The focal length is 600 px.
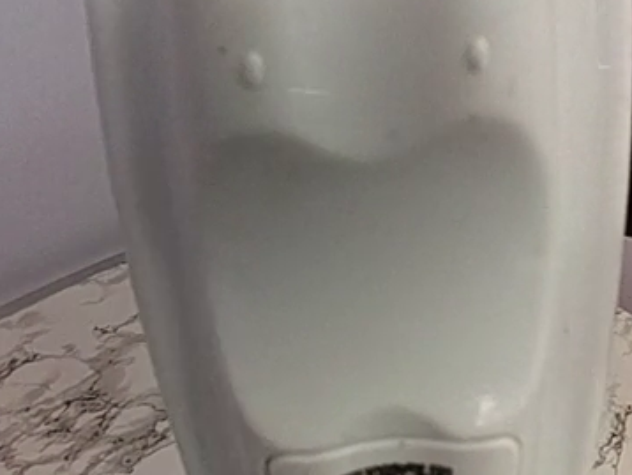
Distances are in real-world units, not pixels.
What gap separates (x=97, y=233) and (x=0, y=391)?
0.217 metres

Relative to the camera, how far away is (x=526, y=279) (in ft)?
0.161

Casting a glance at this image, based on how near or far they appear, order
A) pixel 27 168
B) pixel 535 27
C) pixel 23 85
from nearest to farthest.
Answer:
pixel 535 27
pixel 23 85
pixel 27 168

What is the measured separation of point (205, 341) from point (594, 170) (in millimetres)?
38

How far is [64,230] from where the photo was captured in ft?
1.930

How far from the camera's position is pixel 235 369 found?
52 millimetres

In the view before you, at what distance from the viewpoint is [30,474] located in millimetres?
395

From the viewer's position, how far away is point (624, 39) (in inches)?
1.79

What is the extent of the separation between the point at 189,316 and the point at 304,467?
0.69 inches

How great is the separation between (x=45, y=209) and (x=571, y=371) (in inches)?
23.23

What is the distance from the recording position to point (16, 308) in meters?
0.543

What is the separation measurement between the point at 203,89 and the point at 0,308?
1.920 ft

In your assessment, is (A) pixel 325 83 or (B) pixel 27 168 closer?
(A) pixel 325 83

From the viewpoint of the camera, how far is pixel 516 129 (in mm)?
45

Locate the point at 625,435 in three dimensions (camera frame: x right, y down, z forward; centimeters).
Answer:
(28.2, 18.4, 47.6)

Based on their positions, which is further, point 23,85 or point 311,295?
point 23,85

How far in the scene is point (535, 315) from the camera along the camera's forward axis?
0.050 meters

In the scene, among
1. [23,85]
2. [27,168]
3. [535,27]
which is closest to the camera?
[535,27]

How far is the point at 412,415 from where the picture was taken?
0.051 metres

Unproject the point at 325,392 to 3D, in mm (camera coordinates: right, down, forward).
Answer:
(1, 14, 52)

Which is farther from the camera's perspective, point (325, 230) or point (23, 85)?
point (23, 85)

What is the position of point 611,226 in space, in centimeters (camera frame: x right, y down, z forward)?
(2.7, -0.1, 5.0)

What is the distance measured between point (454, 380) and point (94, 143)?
0.584 metres
